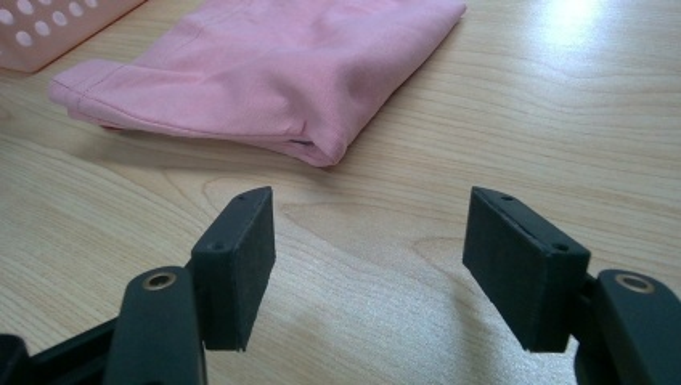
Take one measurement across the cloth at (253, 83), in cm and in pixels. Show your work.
Physical size ≈ 16.6 cm
Edge pixels: (52, 83), (400, 83)
Apparent size = 400 − 52 = 348 px
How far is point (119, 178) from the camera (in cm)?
17.4
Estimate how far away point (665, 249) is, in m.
0.115
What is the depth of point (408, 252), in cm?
12.7
